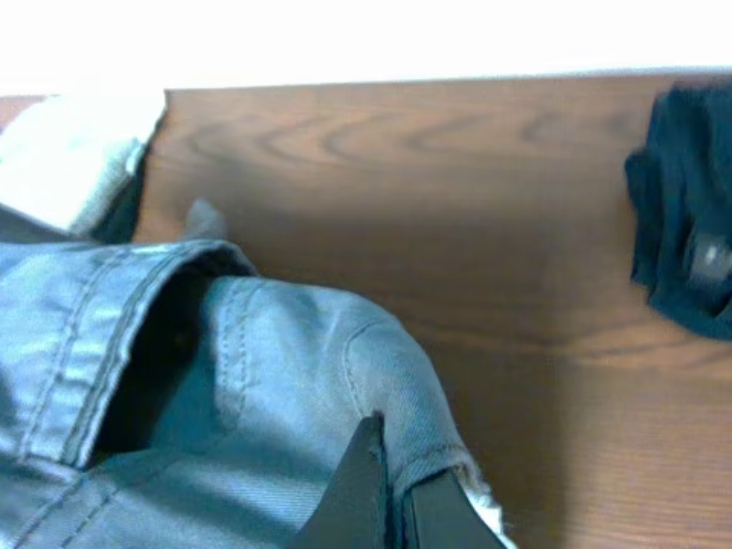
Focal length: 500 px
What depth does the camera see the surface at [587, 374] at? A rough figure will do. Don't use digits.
Forty-four centimetres
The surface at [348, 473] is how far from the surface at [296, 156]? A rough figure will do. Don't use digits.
Fifty-nine centimetres
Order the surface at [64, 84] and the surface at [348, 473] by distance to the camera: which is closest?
The surface at [348, 473]
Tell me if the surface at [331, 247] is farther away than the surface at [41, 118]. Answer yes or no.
No
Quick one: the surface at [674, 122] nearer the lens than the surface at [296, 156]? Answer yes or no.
Yes
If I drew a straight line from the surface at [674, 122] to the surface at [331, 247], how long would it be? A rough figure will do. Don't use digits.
Thirty-seven centimetres
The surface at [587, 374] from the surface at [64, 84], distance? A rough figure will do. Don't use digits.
Eighty-six centimetres
